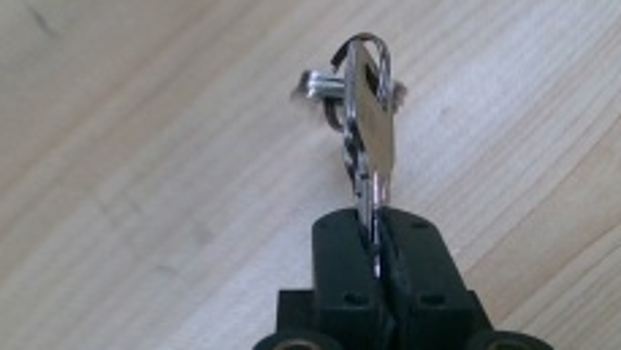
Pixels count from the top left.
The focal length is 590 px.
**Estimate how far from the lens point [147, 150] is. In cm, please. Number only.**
19.6

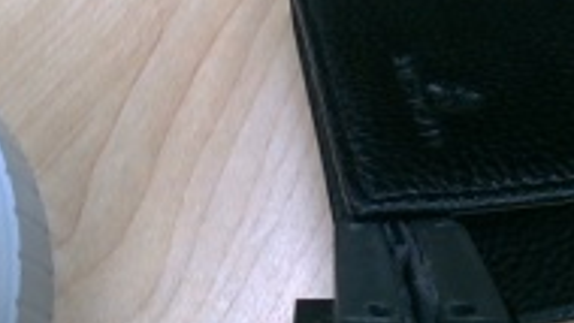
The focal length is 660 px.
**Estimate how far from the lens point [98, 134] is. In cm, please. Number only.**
16.4

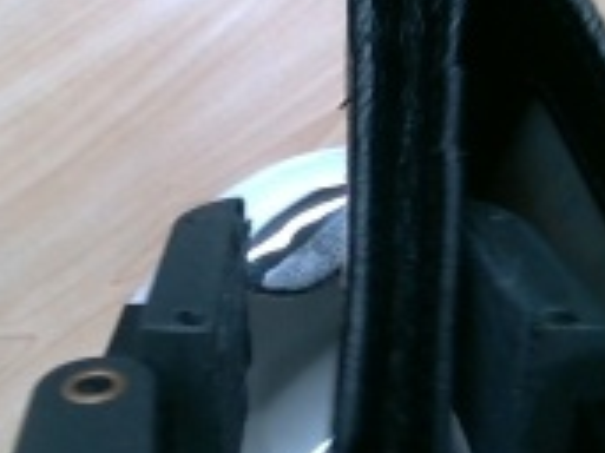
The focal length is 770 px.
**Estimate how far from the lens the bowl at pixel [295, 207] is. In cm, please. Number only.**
19.7

